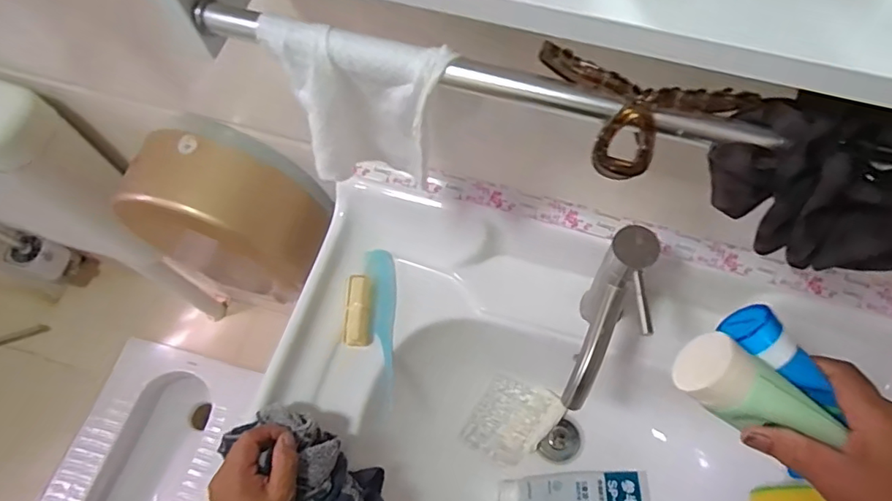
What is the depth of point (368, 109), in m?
0.360
